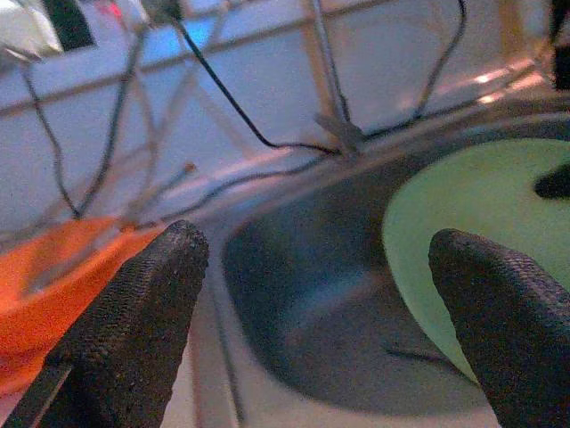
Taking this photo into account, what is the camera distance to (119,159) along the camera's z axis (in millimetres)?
477

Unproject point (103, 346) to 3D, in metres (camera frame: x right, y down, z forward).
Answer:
(-0.030, 0.021, 0.059)

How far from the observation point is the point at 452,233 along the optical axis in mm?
97

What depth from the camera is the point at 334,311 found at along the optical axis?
1.667 ft

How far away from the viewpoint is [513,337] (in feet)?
0.226

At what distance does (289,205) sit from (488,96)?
0.406 metres

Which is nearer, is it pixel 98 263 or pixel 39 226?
pixel 98 263

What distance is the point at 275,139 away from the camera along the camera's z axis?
1.775 ft

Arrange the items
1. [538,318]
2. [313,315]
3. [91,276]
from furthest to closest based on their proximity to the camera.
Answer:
[313,315]
[91,276]
[538,318]

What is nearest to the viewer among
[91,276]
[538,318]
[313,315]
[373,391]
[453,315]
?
[538,318]

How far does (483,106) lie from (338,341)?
43.4 cm

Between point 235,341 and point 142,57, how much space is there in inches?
15.03

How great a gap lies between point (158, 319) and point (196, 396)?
15.1 cm

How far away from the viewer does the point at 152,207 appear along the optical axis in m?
0.515

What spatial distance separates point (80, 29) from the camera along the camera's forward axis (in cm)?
44.2

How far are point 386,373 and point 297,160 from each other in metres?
0.318

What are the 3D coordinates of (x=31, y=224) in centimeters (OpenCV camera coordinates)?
(-33.5, 1.1, 46.3)

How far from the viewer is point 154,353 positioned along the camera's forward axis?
71 millimetres

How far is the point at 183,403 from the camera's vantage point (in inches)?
7.75

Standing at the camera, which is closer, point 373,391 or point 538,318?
point 538,318

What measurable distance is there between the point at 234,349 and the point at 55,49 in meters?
0.433

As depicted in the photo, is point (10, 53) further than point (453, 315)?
Yes

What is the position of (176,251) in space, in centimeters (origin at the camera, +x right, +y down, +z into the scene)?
(-2.6, 0.9, 8.4)
